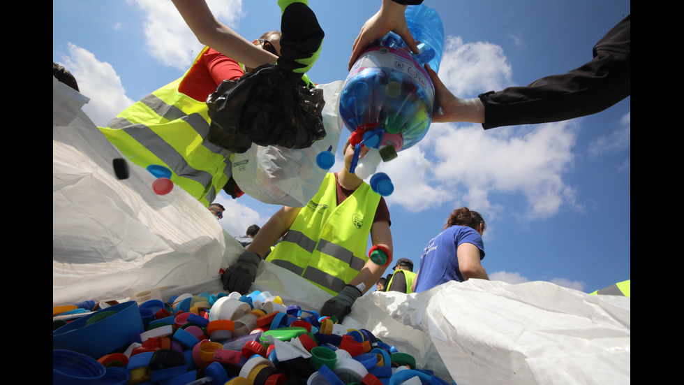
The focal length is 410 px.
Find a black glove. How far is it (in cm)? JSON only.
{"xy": [241, 273], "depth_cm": 147.2}
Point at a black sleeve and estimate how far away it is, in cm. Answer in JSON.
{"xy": [568, 87], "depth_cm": 112.8}
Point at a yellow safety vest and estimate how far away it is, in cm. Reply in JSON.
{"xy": [173, 139], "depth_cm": 143.5}
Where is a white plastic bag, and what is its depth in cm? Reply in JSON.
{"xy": [119, 219], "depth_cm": 110.1}
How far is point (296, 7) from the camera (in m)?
0.910
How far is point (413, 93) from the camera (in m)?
1.232
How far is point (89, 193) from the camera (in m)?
1.023
